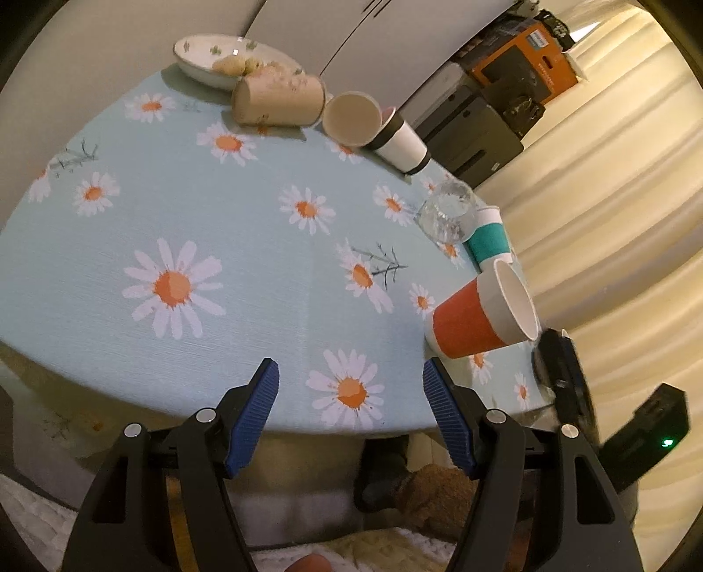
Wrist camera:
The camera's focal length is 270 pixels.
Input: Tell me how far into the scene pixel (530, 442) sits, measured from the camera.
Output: about 6.2cm
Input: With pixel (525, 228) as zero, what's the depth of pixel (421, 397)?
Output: about -82.6cm
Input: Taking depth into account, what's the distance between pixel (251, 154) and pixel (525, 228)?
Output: about 122.0cm
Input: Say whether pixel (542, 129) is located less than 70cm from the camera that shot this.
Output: no
